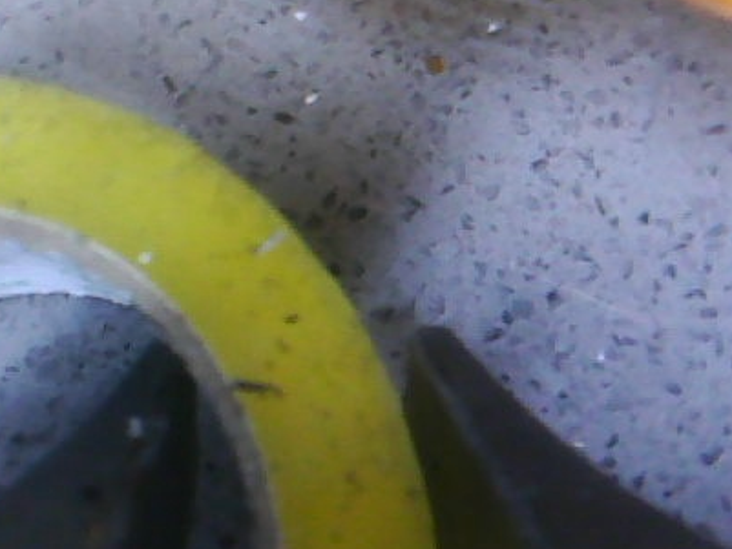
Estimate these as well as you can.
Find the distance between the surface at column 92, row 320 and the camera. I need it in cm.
13.6 centimeters
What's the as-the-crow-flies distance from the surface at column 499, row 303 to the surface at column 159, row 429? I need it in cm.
6.7 centimeters
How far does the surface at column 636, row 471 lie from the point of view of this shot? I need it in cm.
13.5 centimeters
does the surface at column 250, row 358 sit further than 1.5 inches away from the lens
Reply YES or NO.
YES
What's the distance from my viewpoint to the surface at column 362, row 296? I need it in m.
0.138 meters
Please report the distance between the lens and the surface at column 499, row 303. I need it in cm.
13.9 centimeters
